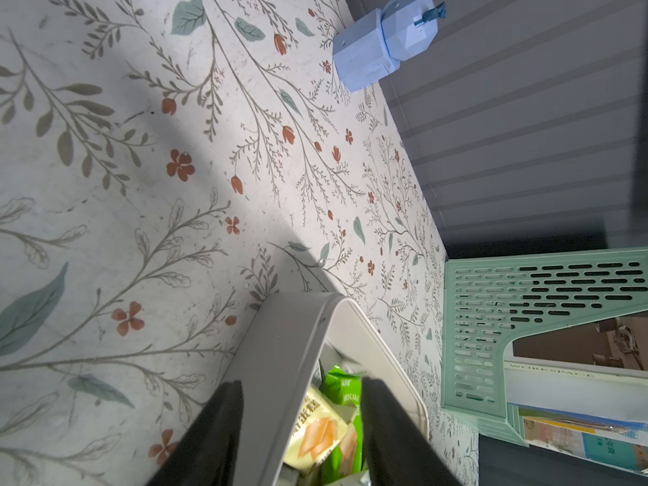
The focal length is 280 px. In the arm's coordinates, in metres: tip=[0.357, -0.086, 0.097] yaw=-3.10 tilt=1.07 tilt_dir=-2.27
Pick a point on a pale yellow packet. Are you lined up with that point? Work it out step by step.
Pale yellow packet: pixel (325, 418)
Where the gripper would land if it went straight down: (175, 364)
Gap right in the image ~ 0.085 m
Gap up in the image ~ -0.039 m
Image right, in the arm's axes = (cos(yaw), sin(yaw)) = (cos(-3.10), sin(-3.10)) = (-0.999, -0.042)
Image up, in the arm's axes = (-sin(yaw), cos(yaw)) = (0.042, -0.999)
Move = gap right * image right + gap up * image up = 0.085 * (-0.999, -0.042) + (-0.039) * (0.042, -0.999) = (-0.087, 0.035) m
Target = tip + move = (0.357, -0.086) + (-0.087, 0.035) = (0.270, -0.051) m
Length of the move = sqrt((-0.087)**2 + 0.035**2) = 0.094 m
Lined up (within 0.02 m)? 0.094 >= 0.02, so no
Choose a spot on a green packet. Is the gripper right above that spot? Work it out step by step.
Green packet: pixel (341, 387)
Where the gripper would land if it went straight down: (175, 364)
Gap right in the image ~ 0.127 m
Gap up in the image ~ -0.030 m
Image right, in the arm's axes = (cos(yaw), sin(yaw)) = (cos(-3.10), sin(-3.10)) = (-0.999, -0.042)
Image up, in the arm's axes = (-sin(yaw), cos(yaw)) = (0.042, -0.999)
Move = gap right * image right + gap up * image up = 0.127 * (-0.999, -0.042) + (-0.030) * (0.042, -0.999) = (-0.128, 0.025) m
Target = tip + move = (0.357, -0.086) + (-0.128, 0.025) = (0.229, -0.061) m
Length of the move = sqrt((-0.128)**2 + 0.025**2) = 0.130 m
Lined up (within 0.02 m)? 0.130 >= 0.02, so no
